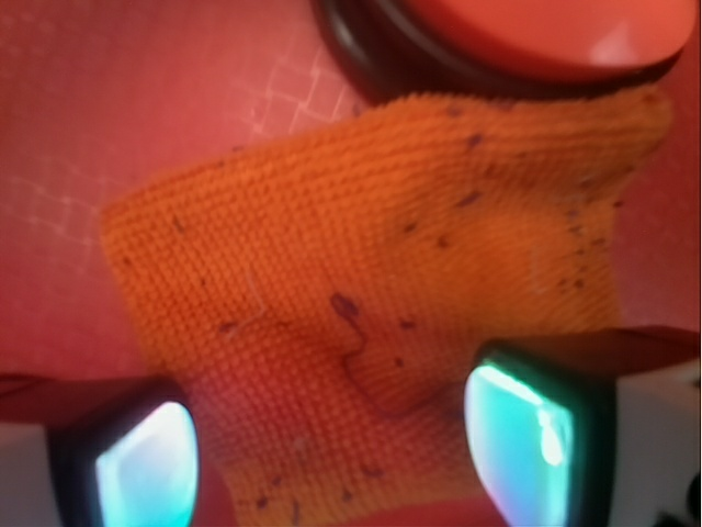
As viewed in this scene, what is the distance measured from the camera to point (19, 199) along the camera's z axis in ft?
0.284

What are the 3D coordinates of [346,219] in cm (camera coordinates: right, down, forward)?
(0.2, -0.9, 6.6)

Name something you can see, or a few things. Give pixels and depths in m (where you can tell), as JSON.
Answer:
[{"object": "orange button", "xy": [528, 38], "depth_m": 0.051}, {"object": "orange knitted cloth", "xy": [363, 286]}]

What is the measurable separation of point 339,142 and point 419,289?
0.031 metres

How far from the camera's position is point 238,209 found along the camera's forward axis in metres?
0.066

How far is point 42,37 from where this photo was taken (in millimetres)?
80

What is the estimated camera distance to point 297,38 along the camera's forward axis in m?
0.080

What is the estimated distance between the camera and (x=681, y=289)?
0.088 meters

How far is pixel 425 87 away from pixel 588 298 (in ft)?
0.198

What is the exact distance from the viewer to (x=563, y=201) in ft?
0.238

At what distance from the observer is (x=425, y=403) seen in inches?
2.96

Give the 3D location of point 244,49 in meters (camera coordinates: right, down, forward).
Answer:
(-0.021, -0.051, 0.081)

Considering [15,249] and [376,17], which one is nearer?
[376,17]

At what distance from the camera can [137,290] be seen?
2.69 inches

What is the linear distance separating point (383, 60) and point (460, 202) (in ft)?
0.103

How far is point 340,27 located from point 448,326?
0.065m
